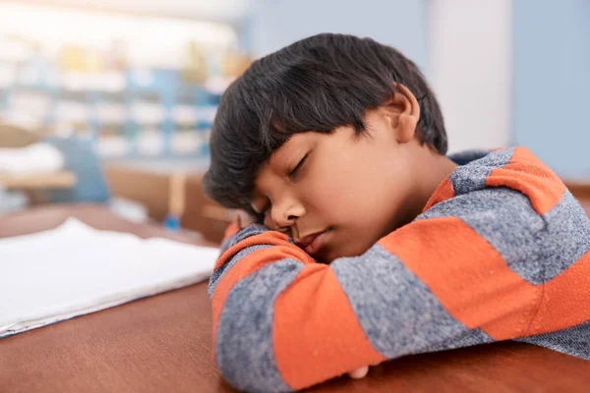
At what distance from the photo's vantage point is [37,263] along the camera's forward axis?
57 centimetres

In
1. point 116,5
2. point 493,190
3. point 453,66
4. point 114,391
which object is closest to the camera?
point 114,391

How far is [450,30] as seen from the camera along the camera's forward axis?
1359 mm

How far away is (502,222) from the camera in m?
0.28

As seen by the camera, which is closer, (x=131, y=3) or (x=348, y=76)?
(x=348, y=76)

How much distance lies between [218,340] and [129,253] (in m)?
0.38

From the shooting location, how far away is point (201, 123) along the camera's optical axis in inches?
137

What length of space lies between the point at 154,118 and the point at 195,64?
48 centimetres

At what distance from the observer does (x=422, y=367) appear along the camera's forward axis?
0.91 ft

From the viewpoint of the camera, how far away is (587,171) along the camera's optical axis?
1.08 metres

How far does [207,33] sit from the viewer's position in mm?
3568

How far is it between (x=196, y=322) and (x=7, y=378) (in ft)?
0.44

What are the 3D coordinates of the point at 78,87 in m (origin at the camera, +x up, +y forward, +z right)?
(0.70, 2.97, -1.39)

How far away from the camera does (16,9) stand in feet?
9.34

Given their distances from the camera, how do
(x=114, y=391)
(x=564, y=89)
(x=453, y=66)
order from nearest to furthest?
(x=114, y=391) < (x=564, y=89) < (x=453, y=66)

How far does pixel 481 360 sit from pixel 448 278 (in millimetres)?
61

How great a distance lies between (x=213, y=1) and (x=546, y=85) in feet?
8.26

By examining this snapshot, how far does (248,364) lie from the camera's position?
0.25 metres

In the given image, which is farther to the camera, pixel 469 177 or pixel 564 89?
pixel 564 89

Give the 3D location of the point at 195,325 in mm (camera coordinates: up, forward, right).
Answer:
(-104, 372, -80)

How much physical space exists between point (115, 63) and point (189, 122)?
634mm

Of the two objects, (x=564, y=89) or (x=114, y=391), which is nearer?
(x=114, y=391)

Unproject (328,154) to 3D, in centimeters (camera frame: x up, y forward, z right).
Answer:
(4, 40, 3)
